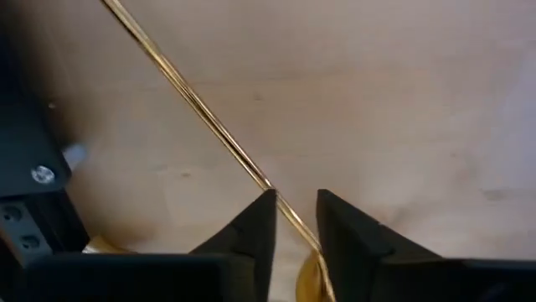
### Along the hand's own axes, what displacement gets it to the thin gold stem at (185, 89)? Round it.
left: 6 cm, up: 4 cm, forward: 5 cm

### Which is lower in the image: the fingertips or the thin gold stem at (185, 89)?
the fingertips

